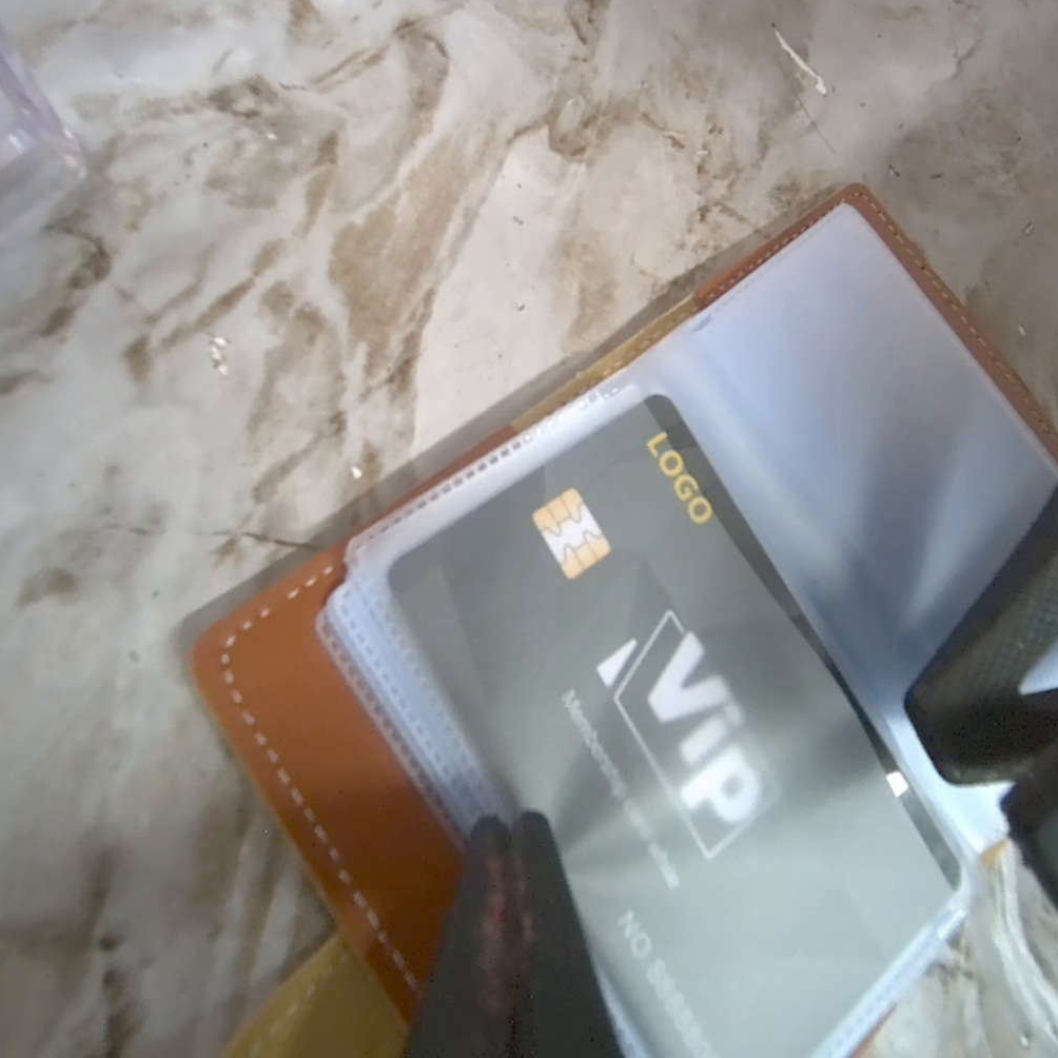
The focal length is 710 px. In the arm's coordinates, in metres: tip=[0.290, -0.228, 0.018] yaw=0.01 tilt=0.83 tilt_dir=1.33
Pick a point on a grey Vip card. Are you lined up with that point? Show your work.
Grey Vip card: pixel (609, 625)
Where the gripper would land, going straight down: (483, 858)
Gap right in the image: about 0.016 m
Gap up in the image: about 0.030 m
Image right, in the arm's axes = (cos(yaw), sin(yaw)) = (cos(0.01), sin(0.01)) = (1.000, 0.010)
Image up, in the arm's axes = (-sin(yaw), cos(yaw)) = (-0.010, 1.000)
Move = gap right * image right + gap up * image up = 0.016 * (1.000, 0.010) + 0.030 * (-0.010, 1.000) = (0.016, 0.030) m
Goal = tip + move = (0.290, -0.228) + (0.016, 0.030) = (0.306, -0.198) m
Length of the move = sqrt(0.016^2 + 0.030^2) = 0.034 m
Lined up (within 0.02 m)? 0.034 >= 0.02, so no
